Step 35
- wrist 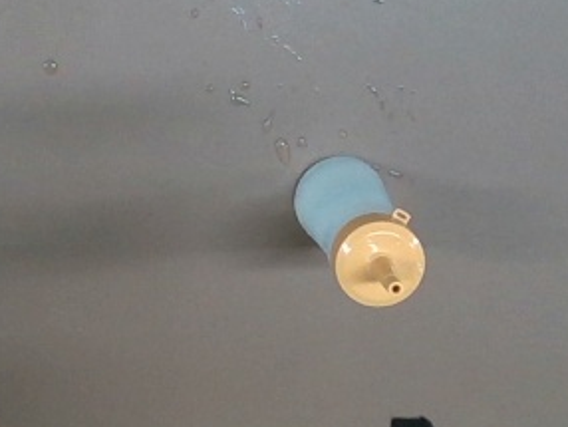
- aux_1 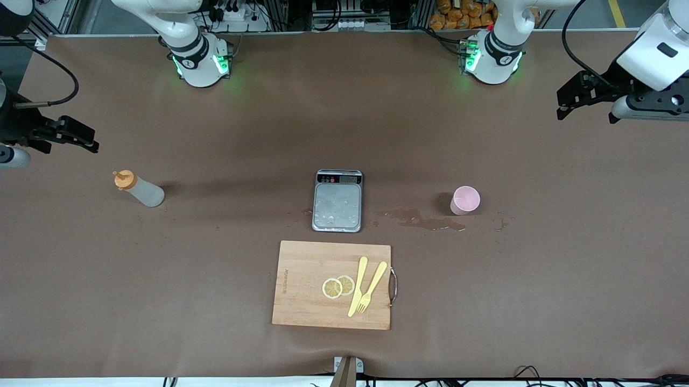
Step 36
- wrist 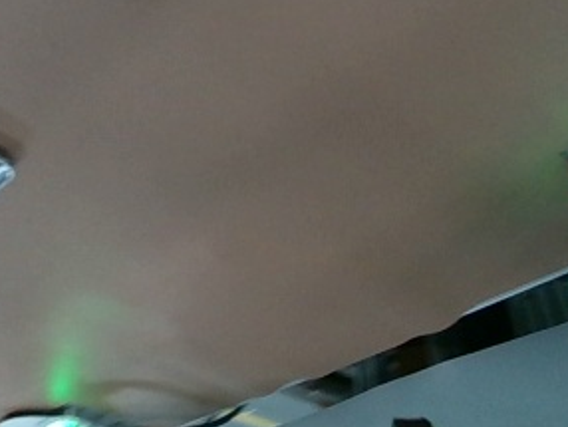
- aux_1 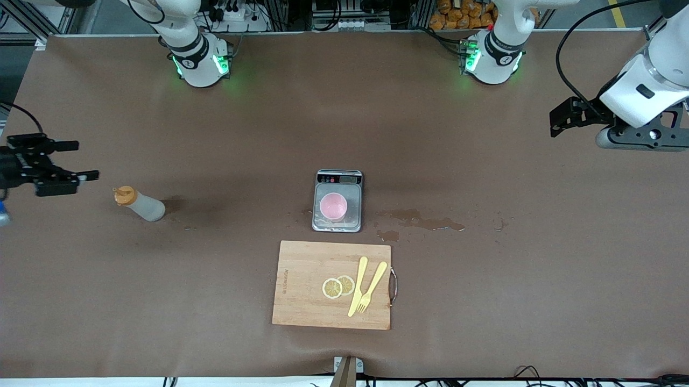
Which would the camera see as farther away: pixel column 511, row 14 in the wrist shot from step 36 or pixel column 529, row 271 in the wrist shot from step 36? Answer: Pixel column 529, row 271 in the wrist shot from step 36, I'd say.
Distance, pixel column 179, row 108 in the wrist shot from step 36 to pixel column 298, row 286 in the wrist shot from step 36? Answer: Roughly 34.7 cm.
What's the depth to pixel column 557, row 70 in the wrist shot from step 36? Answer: Somewhere near 65.3 cm.
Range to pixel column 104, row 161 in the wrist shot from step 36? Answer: 72.2 cm or so.
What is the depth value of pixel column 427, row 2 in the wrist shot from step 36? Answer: I'd say 58.3 cm.
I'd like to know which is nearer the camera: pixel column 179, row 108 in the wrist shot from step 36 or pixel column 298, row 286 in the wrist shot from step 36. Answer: Pixel column 179, row 108 in the wrist shot from step 36 is nearer the lens.
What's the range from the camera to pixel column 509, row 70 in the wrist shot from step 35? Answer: About 60.1 cm.
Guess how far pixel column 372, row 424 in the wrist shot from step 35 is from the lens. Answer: Somewhere near 67.0 cm.
